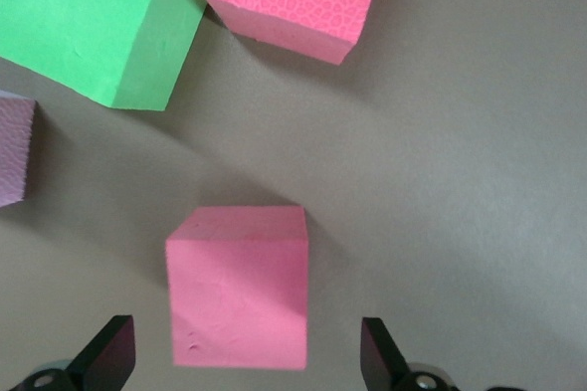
Question: Putting the red block at (239, 287) into the spot the green block at (81, 25) currently occupies means moving it which way in the image, right or left?
Answer: Left

Question: If objects in the photo were listed from top to bottom, which of the red block at (239, 287) or the green block at (81, 25) would come later?
Answer: The red block

Question: Moving the center of a region of interest from the red block at (239, 287) over to the green block at (81, 25), is the horizontal move to the left or right?
Answer: Left

